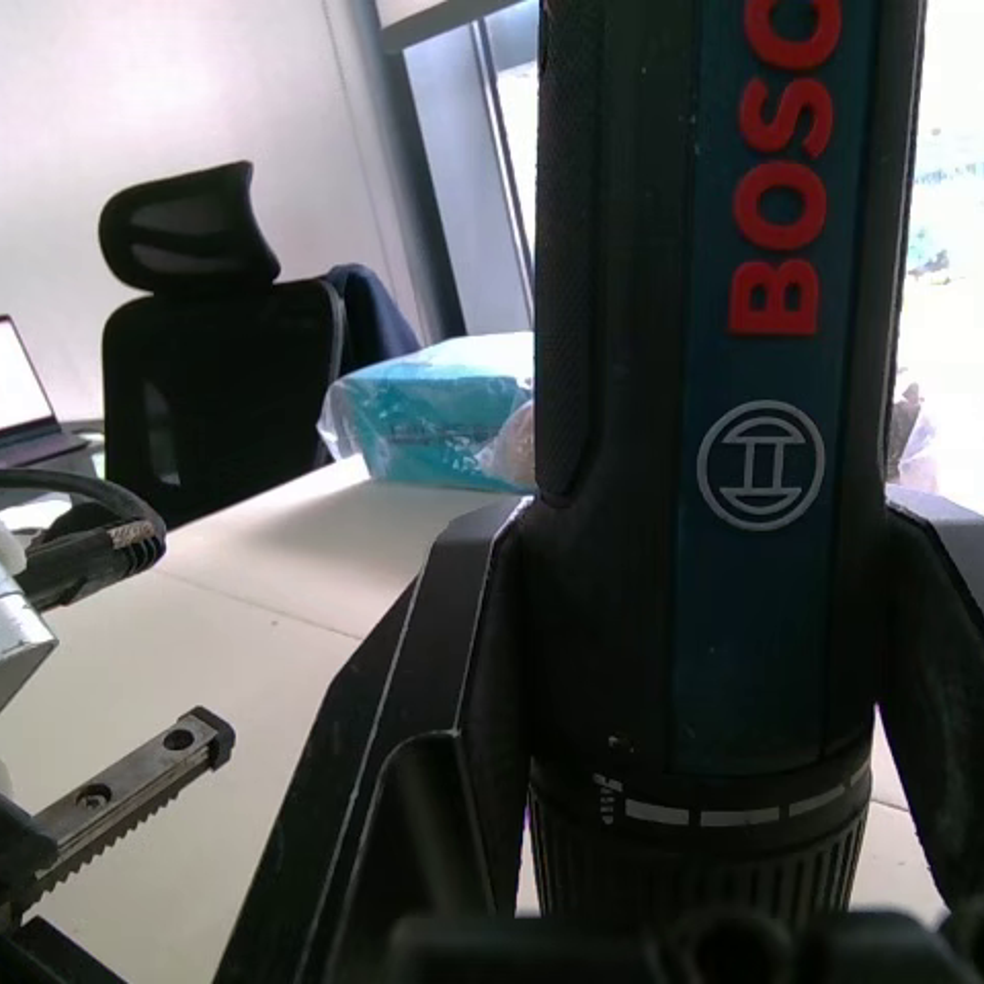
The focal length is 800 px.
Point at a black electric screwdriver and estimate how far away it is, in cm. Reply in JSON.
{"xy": [728, 138], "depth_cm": 6.3}
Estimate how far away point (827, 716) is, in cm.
7.6
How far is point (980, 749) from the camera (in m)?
0.063
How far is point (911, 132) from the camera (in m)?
0.066
